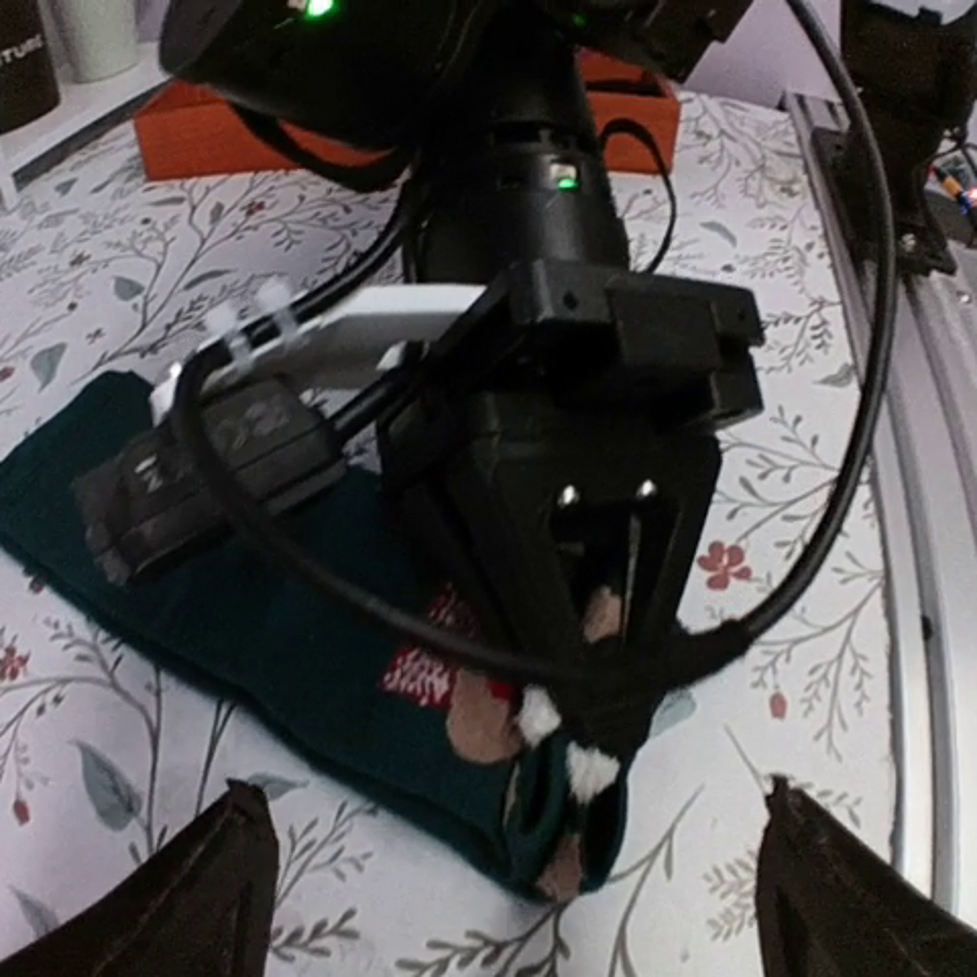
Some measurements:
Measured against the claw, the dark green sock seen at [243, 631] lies left.
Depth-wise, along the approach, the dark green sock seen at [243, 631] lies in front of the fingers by 3.2 inches.
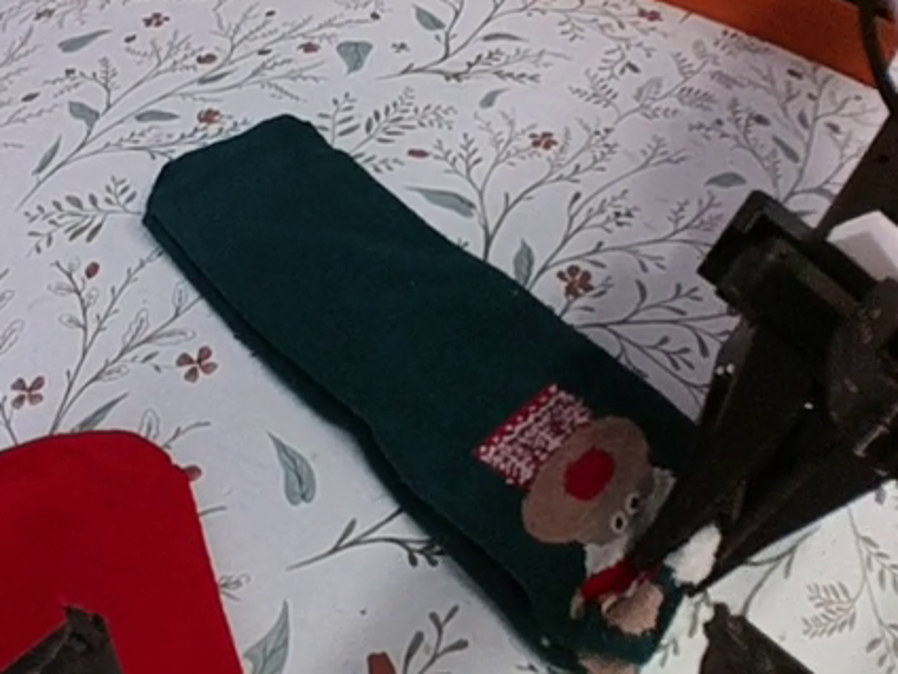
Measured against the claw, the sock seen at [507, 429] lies right.
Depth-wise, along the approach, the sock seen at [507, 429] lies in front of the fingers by 4.7 inches.
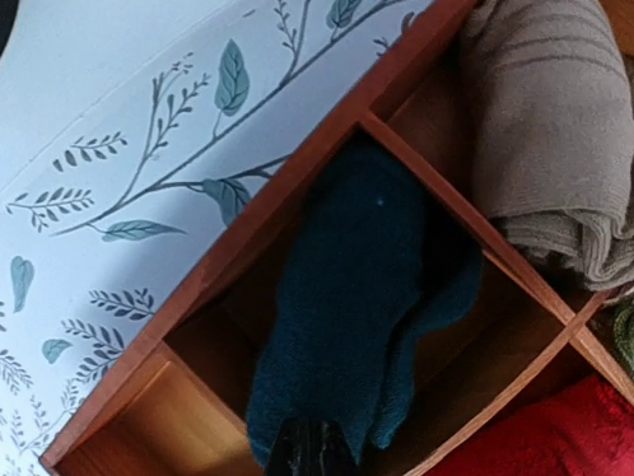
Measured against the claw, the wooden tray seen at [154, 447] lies left.
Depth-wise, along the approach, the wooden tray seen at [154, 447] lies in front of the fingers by 1.9 inches.
